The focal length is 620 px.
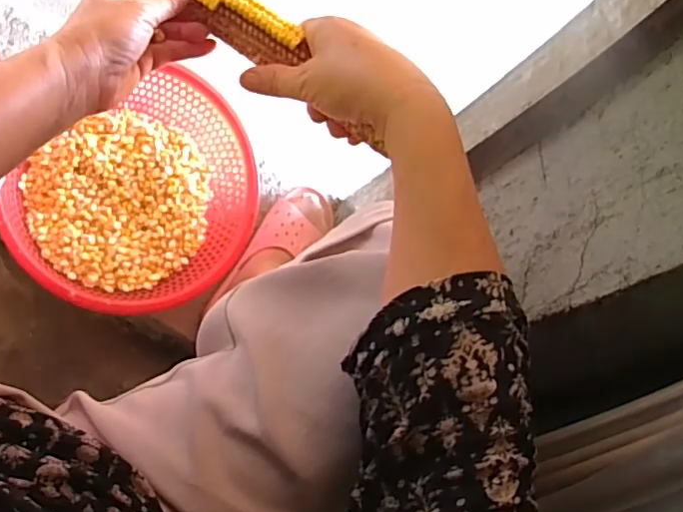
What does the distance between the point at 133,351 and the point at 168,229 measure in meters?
0.181

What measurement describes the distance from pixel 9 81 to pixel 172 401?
243mm

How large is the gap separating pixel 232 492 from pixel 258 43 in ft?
0.955

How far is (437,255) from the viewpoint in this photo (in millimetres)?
320

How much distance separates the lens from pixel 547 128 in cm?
55.0

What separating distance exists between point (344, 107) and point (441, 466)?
0.206m

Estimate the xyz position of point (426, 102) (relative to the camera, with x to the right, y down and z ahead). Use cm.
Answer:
(5.1, -8.3, 33.7)

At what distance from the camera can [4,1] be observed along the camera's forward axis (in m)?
0.713

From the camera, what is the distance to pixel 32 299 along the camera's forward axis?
2.328 ft

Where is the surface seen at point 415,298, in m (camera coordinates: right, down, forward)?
(0.039, 0.021, 0.314)

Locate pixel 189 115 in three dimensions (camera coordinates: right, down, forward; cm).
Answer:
(-19.4, -18.3, 76.4)

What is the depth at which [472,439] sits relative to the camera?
0.958ft

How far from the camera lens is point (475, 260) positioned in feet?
1.049

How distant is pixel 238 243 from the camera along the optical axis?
70.4 centimetres

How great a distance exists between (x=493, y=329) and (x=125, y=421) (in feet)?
0.841

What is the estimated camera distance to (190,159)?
744mm

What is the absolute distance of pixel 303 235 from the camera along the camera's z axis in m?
0.783
